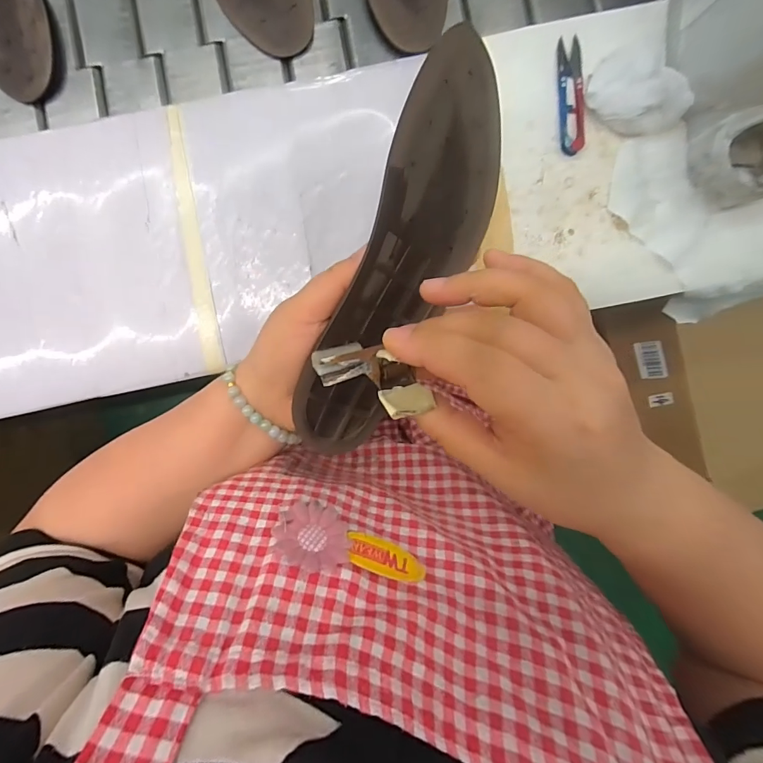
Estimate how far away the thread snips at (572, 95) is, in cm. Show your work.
Endpoints: (572, 38), (577, 154)
Real size ≈ 10.1 cm
Size in pixels = √((577 - 572)² + (154 - 38)²) = 116 px
Focal length ≈ 420 px
Depth = focal length · real size / size in pixels = 420 · 10.1 / 116 = 36.6 cm
